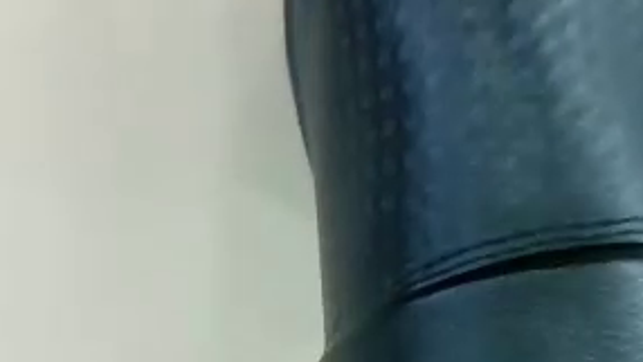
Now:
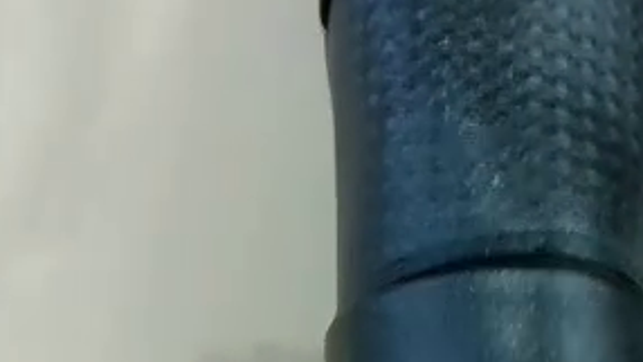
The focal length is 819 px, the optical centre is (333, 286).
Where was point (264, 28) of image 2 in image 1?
out of view
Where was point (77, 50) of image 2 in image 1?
out of view
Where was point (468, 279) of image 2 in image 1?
moved
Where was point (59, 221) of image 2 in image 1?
out of view
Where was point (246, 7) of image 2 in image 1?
out of view
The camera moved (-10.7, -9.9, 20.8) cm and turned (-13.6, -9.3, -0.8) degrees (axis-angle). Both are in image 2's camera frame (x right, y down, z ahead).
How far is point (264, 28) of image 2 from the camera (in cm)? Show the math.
Same point in image 1: out of view, so can't triangulate
Depth ≈ 20.9 cm
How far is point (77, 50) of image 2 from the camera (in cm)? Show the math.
Same point in image 1: out of view, so can't triangulate
Depth ≈ 21.7 cm
